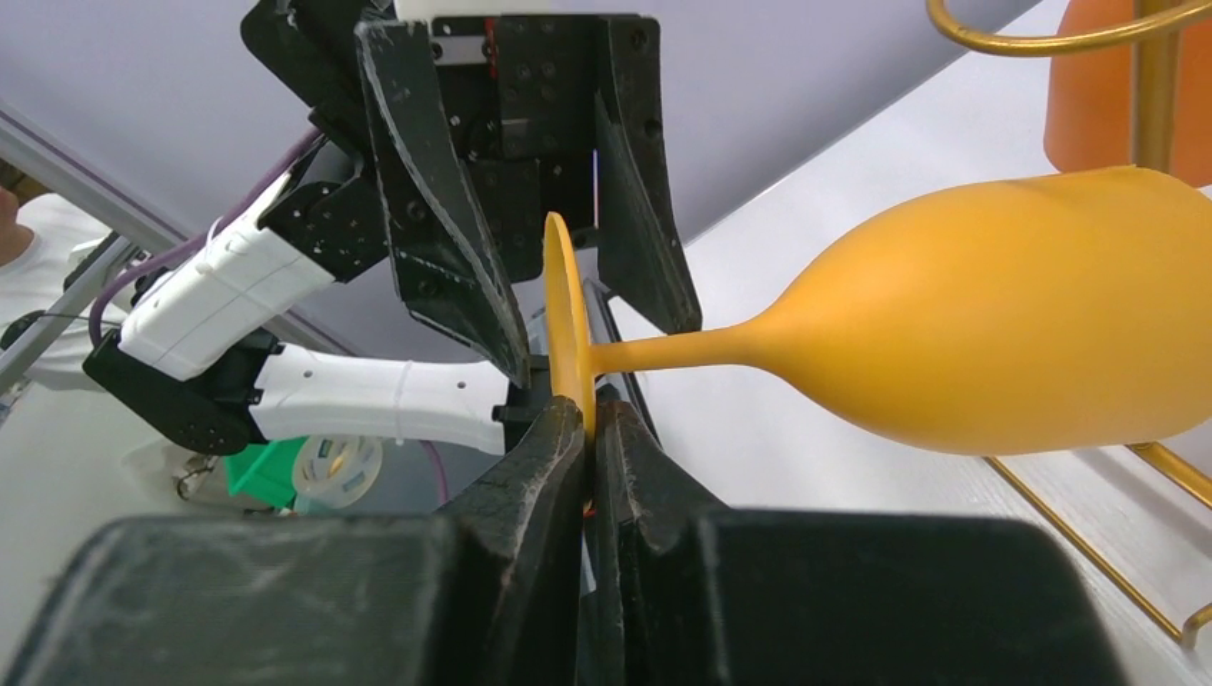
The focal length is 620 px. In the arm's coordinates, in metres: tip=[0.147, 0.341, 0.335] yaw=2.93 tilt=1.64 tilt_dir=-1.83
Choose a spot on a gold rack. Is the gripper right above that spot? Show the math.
Gold rack: at (1151, 150)
Going straight down, the gripper lands at: (590, 415)
Gap right in the image ≈ 0.158 m
Gap up in the image ≈ 0.084 m
Image right, in the arm's axes = (cos(yaw), sin(yaw)) = (cos(2.93), sin(2.93)) = (-0.978, 0.210)
Image up, in the arm's axes = (-sin(yaw), cos(yaw)) = (-0.210, -0.978)
Move = gap right × image right + gap up × image up = 0.158 × (-0.978, 0.210) + 0.084 × (-0.210, -0.978) = (-0.172, -0.049) m
Target = tip + move = (0.147, 0.341) + (-0.172, -0.049) = (-0.025, 0.292) m
Length of the move = √((-0.172)² + (-0.049)²) = 0.179 m
Lined up (within 0.02 m)? 0.179 ≥ 0.02, so no
